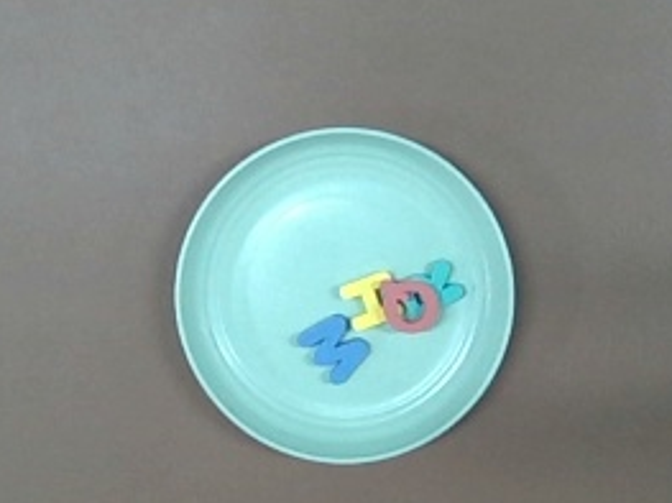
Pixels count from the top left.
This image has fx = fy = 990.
[request] I'd like the distance from the camera to the spot at pixel (479,95).
[reply] 59.6 cm
[request] What depth would a depth sensor at the camera report for the spot at pixel (52,312)?
[reply] 61.3 cm
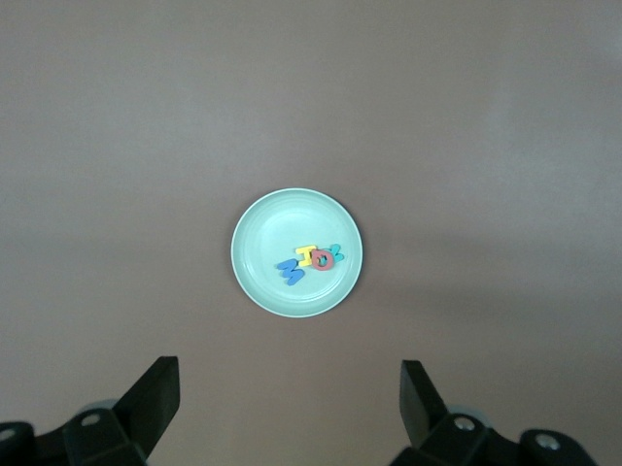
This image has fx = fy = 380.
[request] I'd like the distance from the camera to the spot at pixel (568,234).
[reply] 57.6 cm
[request] What depth would a depth sensor at the camera report for the spot at pixel (194,415)?
[reply] 64.1 cm
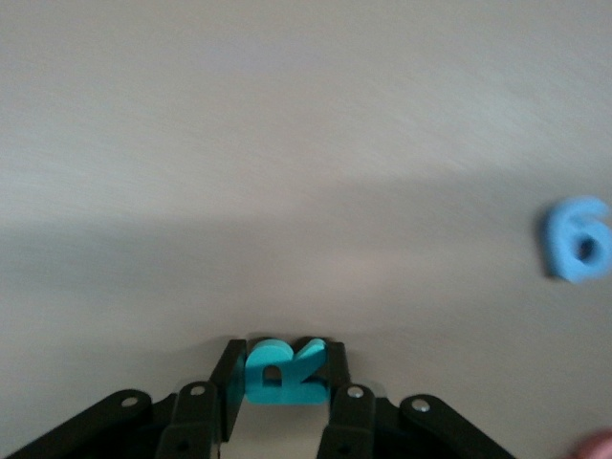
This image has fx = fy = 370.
[request] I'd like the distance from the camera to the spot at pixel (296,275).
[reply] 16.1 cm
[request] What depth would a depth sensor at the camera report for the spot at pixel (185,418)?
[reply] 9.9 cm
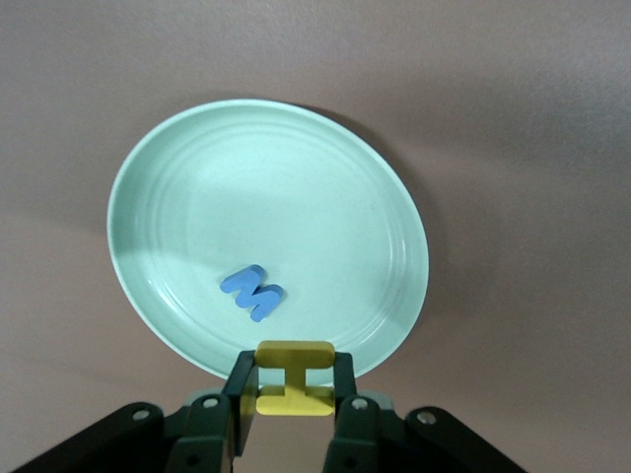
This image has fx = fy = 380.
[request] I'd like the distance from the camera to the spot at pixel (136,290).
[reply] 25.9 cm
[request] What depth would a depth sensor at the camera report for the spot at pixel (151,30)?
[reply] 20.9 cm
